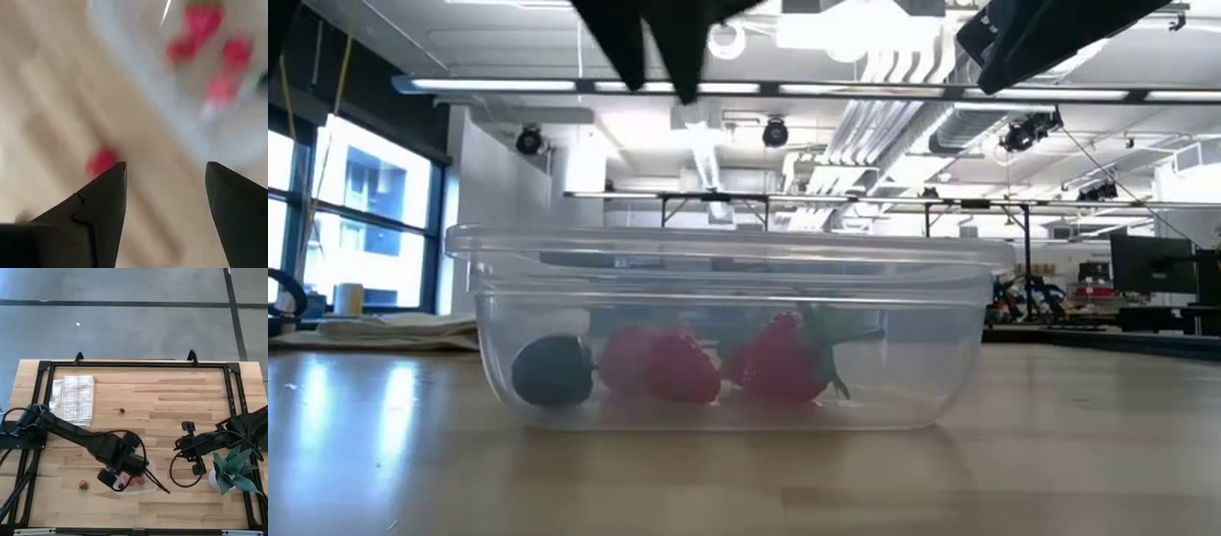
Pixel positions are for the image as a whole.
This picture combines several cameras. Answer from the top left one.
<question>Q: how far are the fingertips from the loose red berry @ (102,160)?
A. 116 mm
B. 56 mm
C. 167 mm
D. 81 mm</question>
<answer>C. 167 mm</answer>
